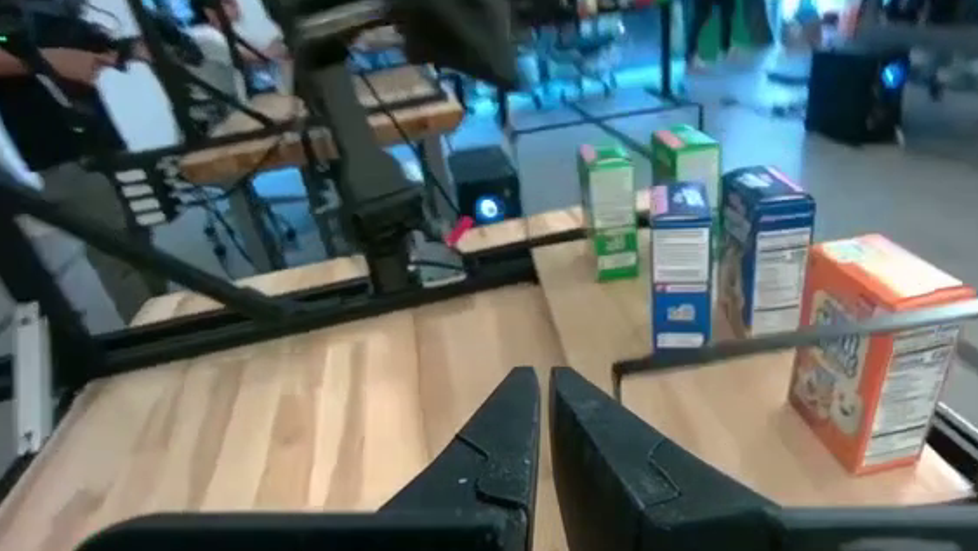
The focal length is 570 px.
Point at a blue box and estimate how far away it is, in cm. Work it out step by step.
Location: (680, 209)
Edges: (651, 267), (710, 263)
Apparent size = √((710 − 651)² + (267 − 263)²) = 59 px
True size ≈ 4.1 cm
Depth = focal length × true size ÷ apparent size = 570 × 4.1 ÷ 59 = 39.6 cm
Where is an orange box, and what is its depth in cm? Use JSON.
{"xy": [869, 379], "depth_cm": 30.1}
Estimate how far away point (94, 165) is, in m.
1.53
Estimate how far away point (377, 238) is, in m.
0.63
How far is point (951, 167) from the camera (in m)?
2.66
